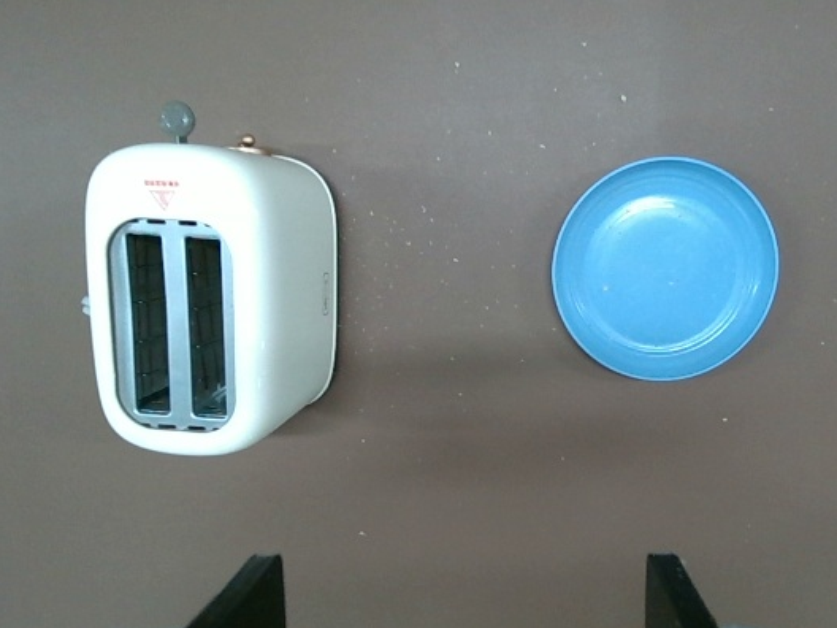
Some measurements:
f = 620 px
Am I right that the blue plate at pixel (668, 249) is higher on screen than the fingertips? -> Yes.
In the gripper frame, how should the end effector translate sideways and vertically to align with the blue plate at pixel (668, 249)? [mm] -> Move 155 millimeters right and 105 millimeters up.
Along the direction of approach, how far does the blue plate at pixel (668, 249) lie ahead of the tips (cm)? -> Around 40.1 centimeters to go.
